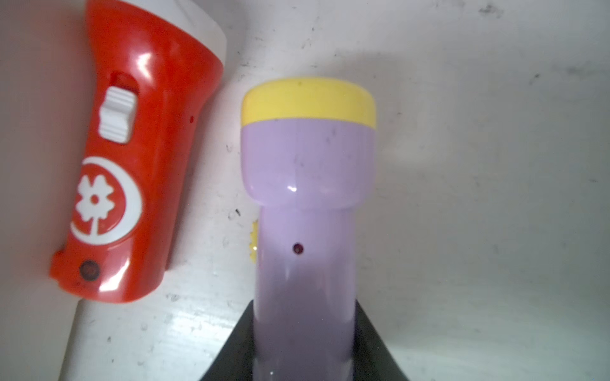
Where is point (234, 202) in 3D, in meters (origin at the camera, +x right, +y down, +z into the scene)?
(-0.036, 0.007, 0.112)

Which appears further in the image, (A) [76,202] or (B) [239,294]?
(B) [239,294]

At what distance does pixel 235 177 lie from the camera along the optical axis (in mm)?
112

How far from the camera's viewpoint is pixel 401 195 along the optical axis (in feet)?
0.36

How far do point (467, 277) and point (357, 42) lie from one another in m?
0.13

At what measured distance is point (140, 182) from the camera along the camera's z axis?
0.08 m

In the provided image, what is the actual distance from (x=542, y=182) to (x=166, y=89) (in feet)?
0.58

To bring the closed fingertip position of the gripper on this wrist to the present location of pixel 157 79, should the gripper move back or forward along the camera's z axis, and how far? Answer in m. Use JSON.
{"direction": "back", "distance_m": 0.017}

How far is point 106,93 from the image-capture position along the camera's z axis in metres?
0.08

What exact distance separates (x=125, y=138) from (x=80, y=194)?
2.8cm

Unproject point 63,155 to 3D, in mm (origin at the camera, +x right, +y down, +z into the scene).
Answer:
(-90, -11, 80)

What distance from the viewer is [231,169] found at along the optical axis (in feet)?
0.37

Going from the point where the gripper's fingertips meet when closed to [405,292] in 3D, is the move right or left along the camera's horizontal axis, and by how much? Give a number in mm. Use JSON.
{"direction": "right", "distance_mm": 51}

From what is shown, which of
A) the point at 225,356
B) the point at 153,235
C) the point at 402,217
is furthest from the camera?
the point at 402,217

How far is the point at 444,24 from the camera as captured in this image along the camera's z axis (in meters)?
0.11

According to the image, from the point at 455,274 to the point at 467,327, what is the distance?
0.03 meters

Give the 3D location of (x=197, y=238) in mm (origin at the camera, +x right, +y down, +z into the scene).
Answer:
(-56, 25, 112)

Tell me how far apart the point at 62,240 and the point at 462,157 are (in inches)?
7.28

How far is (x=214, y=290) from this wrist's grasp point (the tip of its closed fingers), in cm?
4.9

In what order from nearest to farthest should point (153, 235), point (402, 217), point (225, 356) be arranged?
point (225, 356), point (153, 235), point (402, 217)

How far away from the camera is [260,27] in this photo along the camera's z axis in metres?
0.11

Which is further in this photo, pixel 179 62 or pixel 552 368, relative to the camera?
pixel 552 368

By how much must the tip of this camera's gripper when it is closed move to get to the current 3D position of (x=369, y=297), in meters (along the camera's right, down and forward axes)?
(0.033, 0.002, 0.014)

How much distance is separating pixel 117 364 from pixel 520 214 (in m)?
0.22

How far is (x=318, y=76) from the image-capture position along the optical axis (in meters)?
0.11

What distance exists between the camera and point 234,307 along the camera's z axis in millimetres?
111

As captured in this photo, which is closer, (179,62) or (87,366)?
(179,62)
